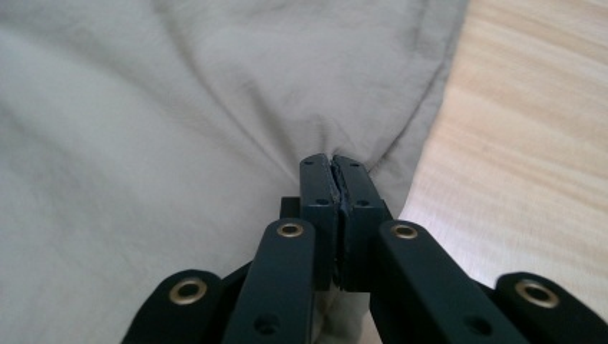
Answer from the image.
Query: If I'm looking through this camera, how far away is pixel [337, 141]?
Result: 4.3 in
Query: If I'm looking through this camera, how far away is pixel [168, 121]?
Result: 4.3 in
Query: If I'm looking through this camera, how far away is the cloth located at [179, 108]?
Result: 4.4 in
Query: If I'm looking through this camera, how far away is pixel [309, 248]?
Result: 2.5 in
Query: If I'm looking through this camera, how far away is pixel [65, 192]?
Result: 4.4 in
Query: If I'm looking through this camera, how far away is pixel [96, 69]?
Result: 4.8 in
